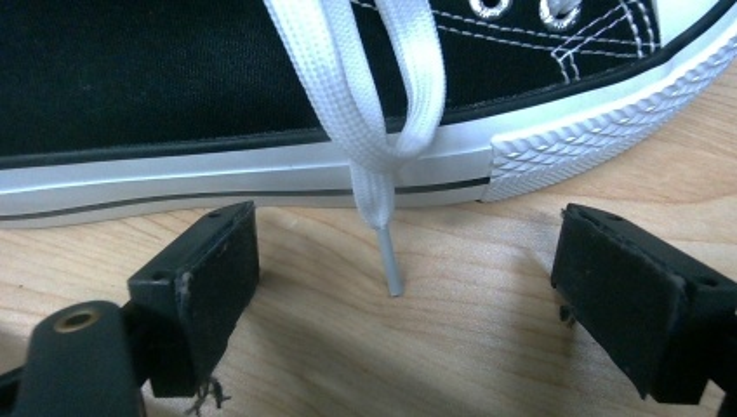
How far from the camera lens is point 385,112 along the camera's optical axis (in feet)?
0.26

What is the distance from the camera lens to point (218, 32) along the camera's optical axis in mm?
78

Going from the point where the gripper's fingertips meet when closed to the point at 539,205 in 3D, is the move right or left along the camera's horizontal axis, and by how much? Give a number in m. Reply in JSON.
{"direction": "right", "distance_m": 0.043}

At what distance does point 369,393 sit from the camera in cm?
9.0

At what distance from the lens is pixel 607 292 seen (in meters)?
0.07

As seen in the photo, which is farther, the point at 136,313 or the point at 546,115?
the point at 546,115

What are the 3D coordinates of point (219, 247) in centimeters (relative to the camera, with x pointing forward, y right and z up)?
(7.1, -2.8, -0.8)

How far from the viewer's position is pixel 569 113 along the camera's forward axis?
0.09 metres

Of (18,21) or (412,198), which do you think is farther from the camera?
(412,198)

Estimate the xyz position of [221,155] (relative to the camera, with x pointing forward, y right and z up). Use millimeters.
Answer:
(86, -33, 12)

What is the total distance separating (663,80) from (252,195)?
107 millimetres

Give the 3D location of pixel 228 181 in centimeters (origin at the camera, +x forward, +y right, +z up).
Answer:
(9.3, -3.4, 0.7)

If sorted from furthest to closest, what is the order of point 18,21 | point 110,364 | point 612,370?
point 612,370, point 18,21, point 110,364

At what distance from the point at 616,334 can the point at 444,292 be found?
0.04 metres

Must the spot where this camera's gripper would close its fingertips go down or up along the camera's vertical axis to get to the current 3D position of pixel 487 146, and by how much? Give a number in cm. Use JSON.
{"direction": "up", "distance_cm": 2.1}

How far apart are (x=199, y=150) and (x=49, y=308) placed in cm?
6.2

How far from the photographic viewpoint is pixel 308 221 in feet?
0.36

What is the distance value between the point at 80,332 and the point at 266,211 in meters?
0.06

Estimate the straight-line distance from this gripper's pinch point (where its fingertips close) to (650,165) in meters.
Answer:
0.08

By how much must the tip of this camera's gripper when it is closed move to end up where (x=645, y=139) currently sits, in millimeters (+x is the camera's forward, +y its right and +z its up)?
(11, 82, 29)

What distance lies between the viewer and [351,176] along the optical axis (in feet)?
0.29

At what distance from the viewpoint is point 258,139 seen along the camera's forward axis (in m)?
0.09

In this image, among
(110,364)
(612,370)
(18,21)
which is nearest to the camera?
(110,364)

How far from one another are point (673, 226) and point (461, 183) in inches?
2.65

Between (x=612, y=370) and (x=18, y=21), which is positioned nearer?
(x=18, y=21)

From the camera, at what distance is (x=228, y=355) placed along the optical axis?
94 mm

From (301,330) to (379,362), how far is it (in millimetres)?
21
